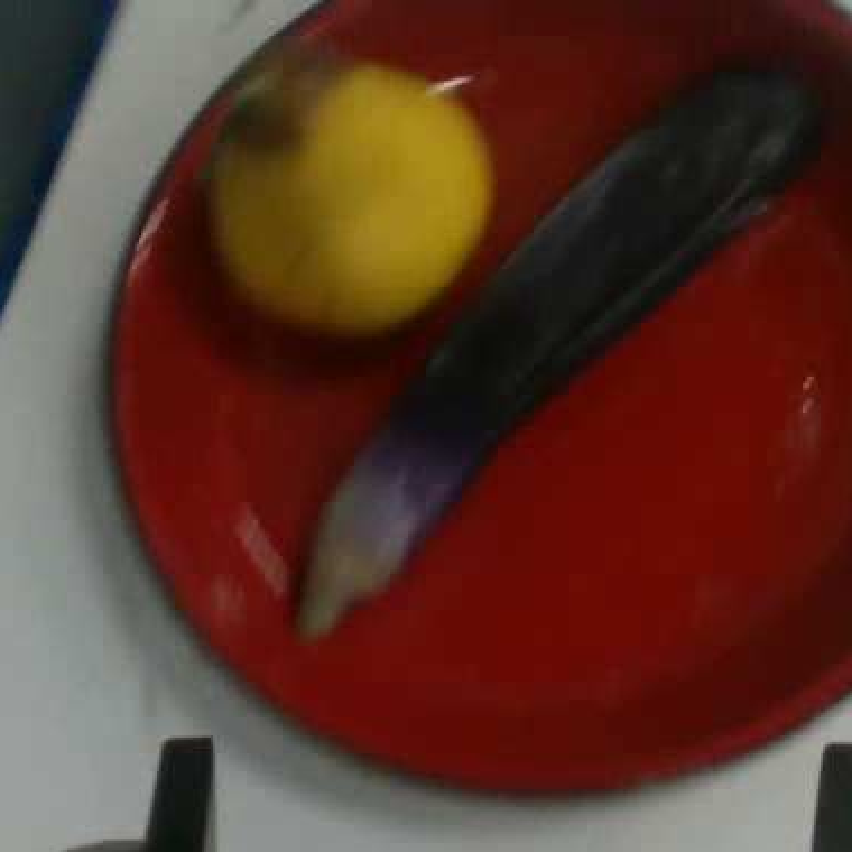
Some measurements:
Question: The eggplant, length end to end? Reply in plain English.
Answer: Measured end to end, the eggplant is approximately 188mm.

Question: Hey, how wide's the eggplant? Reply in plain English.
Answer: A gripper closing on the eggplant needs an opening of about 35mm.

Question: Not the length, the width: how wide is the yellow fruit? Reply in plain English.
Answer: The yellow fruit has a width of 77mm.

